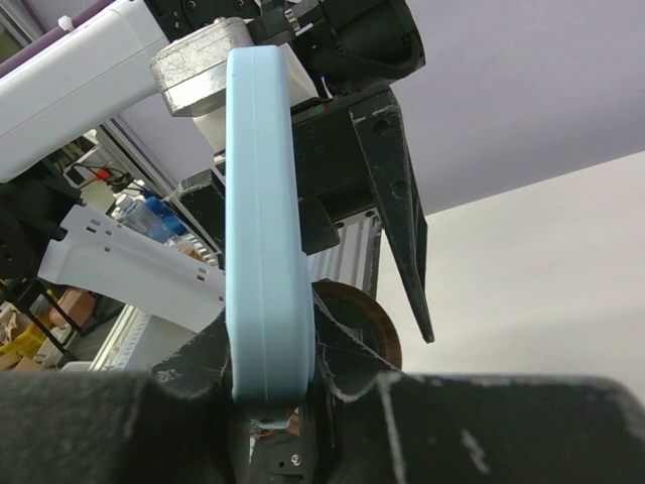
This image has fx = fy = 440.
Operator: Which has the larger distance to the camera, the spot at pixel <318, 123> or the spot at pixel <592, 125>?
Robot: The spot at pixel <592, 125>
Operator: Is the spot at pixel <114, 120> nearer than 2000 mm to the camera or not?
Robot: Yes
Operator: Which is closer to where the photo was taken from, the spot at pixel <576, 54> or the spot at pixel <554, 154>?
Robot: The spot at pixel <576, 54>
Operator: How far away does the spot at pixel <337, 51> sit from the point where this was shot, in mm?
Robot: ~227 mm
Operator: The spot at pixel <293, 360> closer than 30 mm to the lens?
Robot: No
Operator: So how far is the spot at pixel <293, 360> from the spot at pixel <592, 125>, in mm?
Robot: ~626 mm
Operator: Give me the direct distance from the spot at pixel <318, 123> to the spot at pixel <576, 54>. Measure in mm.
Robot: ~451 mm
